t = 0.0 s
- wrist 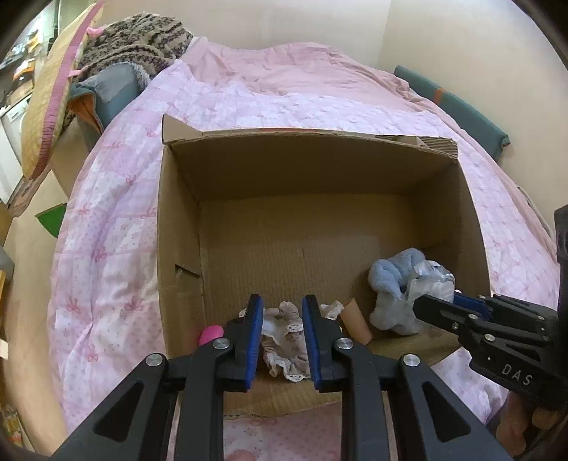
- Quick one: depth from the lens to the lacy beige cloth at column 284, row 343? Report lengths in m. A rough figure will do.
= 0.17
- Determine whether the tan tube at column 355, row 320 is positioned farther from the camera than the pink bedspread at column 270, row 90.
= no
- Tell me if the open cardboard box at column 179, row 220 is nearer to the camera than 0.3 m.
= yes
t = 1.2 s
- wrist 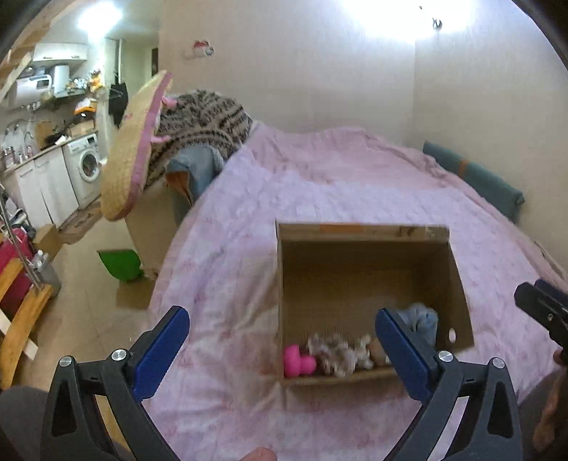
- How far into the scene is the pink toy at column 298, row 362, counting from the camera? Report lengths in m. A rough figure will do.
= 0.26
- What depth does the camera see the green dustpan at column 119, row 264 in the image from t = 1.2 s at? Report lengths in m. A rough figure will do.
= 0.92
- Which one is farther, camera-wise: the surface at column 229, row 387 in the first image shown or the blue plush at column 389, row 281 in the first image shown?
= blue plush at column 389, row 281 in the first image shown
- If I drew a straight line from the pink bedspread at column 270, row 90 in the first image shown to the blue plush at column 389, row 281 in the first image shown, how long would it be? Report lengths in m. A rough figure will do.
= 0.87
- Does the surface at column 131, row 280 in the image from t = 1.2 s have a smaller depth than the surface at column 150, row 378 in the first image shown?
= no
